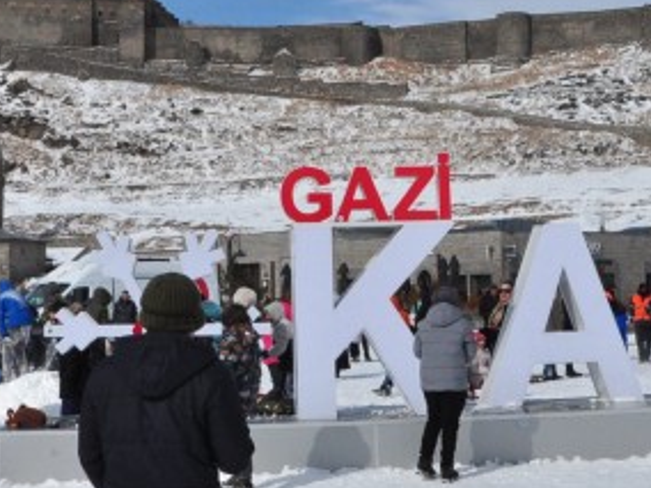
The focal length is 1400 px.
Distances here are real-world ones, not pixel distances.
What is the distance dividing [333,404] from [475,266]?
22.8 m

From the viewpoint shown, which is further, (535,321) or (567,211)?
(567,211)

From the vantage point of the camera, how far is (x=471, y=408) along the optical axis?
11622mm

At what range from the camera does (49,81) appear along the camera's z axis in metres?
77.8

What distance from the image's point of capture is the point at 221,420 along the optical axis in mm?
4123

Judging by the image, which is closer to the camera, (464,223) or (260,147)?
(464,223)

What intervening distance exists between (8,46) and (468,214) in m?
38.0

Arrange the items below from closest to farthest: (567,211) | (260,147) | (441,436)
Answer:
(441,436) → (567,211) → (260,147)

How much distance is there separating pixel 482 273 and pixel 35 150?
4288cm

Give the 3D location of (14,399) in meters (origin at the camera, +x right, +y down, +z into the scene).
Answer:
(-3.40, 1.70, 15.73)

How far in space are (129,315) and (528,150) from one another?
171ft

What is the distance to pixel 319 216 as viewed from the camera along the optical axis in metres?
11.2

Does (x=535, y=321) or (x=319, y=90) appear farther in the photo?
(x=319, y=90)

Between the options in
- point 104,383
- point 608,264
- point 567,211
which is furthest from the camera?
point 567,211

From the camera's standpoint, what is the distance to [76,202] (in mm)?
62633

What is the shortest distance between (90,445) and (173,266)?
16.7 m

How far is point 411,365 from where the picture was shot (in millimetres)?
11112

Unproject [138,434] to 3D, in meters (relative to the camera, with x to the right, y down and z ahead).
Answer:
(-0.54, 0.55, 4.13)

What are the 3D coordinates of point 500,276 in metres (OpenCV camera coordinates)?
(4.13, 0.75, 32.96)

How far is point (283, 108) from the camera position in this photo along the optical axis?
7600cm

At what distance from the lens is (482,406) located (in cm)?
1137

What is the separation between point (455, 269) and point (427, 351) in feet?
74.2

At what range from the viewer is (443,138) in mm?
69233
